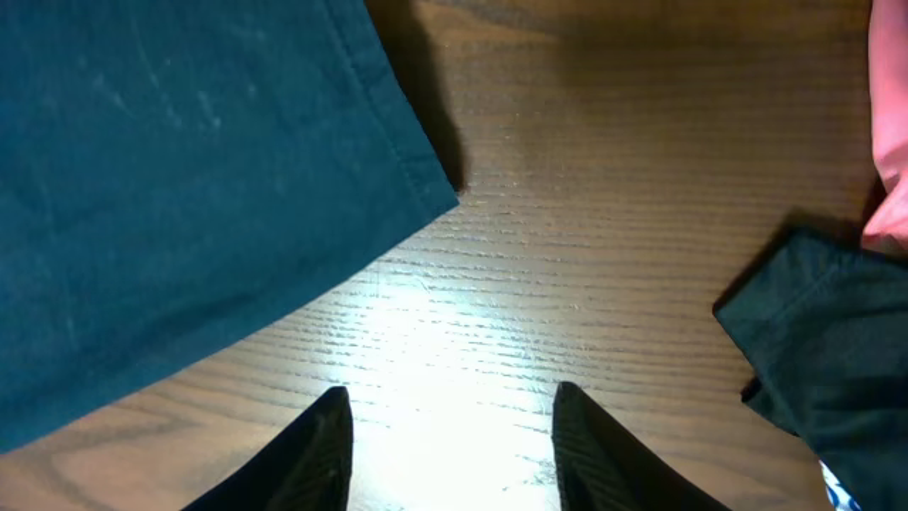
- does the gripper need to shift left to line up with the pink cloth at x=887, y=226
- no
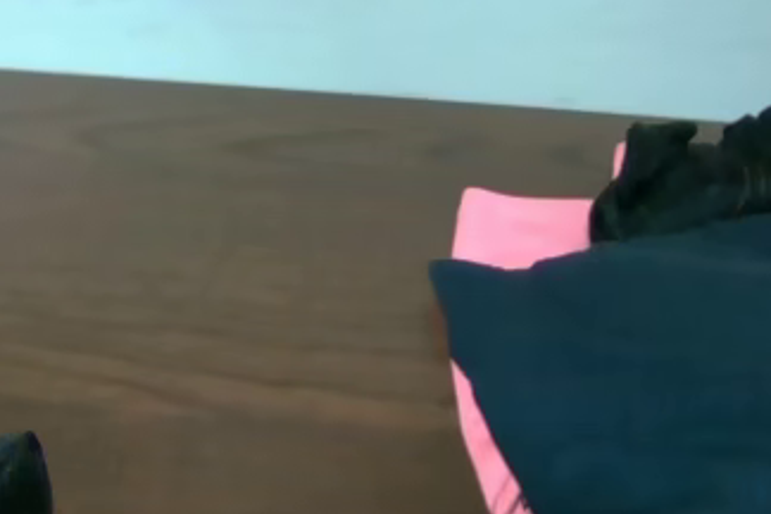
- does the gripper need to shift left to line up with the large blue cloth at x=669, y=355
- no
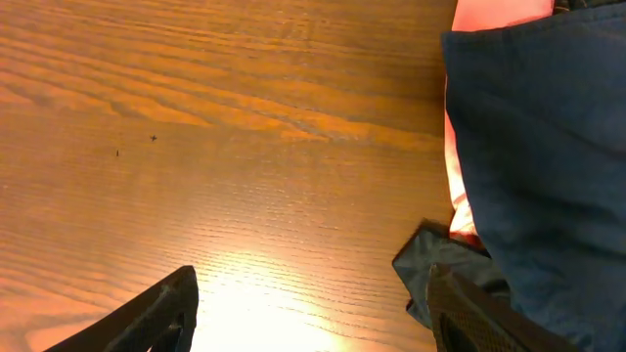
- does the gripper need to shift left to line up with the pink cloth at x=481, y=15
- no
